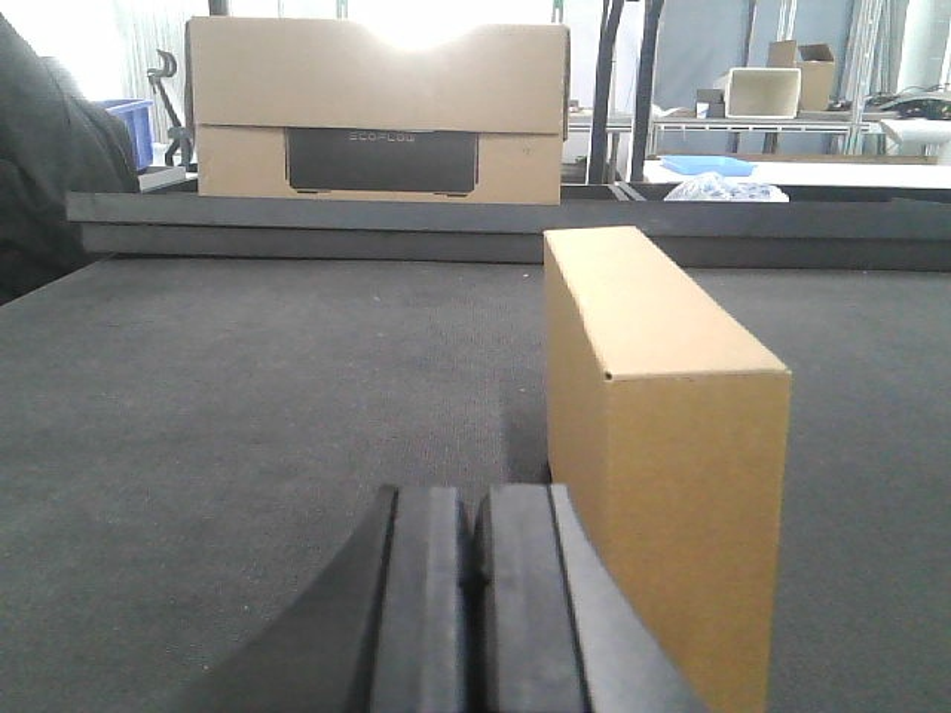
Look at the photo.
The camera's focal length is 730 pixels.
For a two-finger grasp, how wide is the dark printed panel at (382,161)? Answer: Roughly 7.4 cm
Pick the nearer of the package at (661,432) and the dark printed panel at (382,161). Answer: The package
